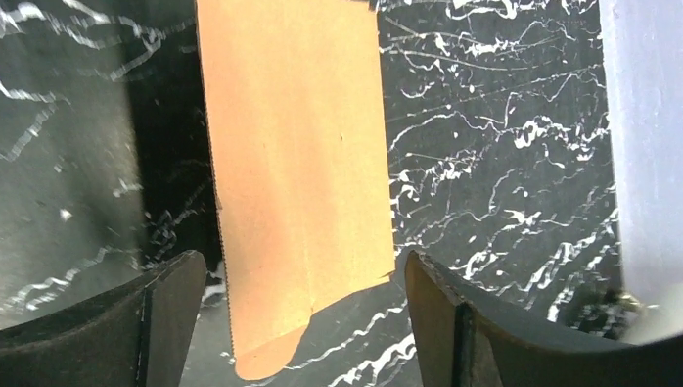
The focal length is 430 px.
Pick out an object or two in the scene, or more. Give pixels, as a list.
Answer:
- paper box (295, 118)

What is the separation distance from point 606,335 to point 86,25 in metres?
0.674

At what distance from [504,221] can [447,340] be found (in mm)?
373

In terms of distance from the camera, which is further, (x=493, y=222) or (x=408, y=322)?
(x=493, y=222)

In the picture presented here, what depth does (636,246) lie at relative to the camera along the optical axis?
59.3 centimetres

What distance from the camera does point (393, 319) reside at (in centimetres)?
36.4

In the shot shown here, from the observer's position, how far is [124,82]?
0.791 ft

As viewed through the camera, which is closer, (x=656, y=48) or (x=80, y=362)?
(x=80, y=362)

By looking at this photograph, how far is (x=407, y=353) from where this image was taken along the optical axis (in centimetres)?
37.5

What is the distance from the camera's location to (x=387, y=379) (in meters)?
0.362

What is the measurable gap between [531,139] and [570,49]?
128 mm

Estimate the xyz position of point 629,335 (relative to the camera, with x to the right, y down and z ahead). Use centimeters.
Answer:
(35.4, 17.5, 52.4)

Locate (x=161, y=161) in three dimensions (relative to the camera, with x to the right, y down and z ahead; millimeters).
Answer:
(-109, -20, 254)

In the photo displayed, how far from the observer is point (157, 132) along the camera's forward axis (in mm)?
252

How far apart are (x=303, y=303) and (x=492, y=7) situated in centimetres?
34.8

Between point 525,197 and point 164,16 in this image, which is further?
point 525,197

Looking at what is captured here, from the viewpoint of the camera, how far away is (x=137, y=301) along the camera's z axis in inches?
3.67

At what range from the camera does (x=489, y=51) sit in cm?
42.0
